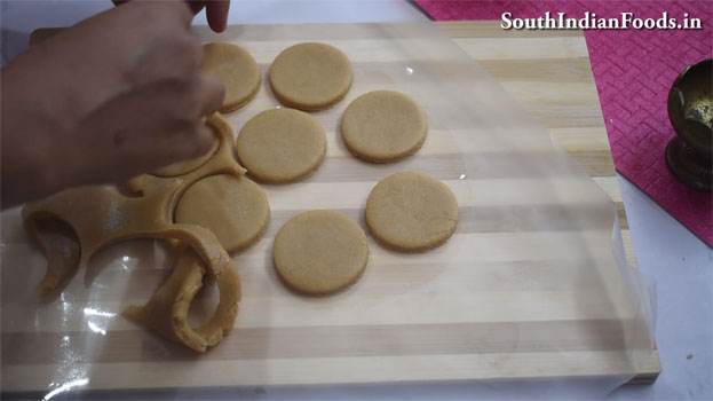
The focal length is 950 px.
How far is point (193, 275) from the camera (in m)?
0.517
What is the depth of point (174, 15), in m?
0.457
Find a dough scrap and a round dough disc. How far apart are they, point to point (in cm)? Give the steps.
Dough scrap: pixel (143, 221), depth: about 54.2 cm
Round dough disc: pixel (321, 252), depth: about 54.1 cm
Gap across the image: about 10.2 cm
Depth gap = 54.2 - 54.1 = 0.1 cm
Distance = sqrt(gap across the image^2 + depth gap^2) = sqrt(10.2^2 + 0.1^2) = 10.2 cm
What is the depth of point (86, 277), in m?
0.541
